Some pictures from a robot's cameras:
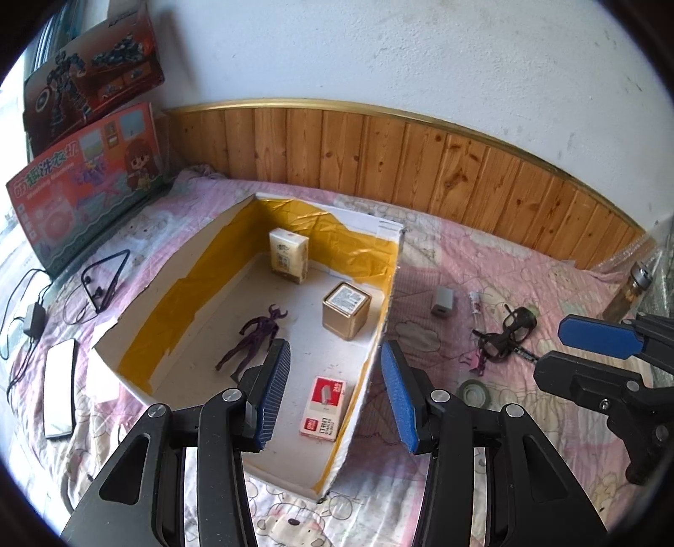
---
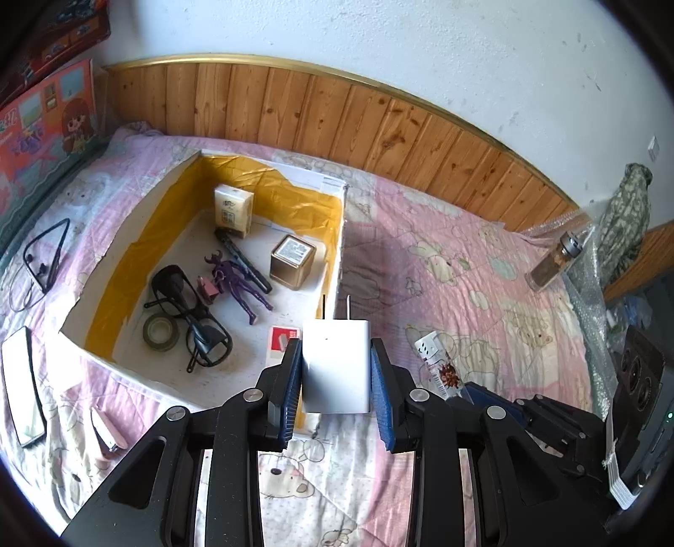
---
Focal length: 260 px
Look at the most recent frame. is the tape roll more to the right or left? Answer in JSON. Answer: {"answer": "left"}
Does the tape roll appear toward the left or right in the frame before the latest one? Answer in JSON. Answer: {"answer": "right"}
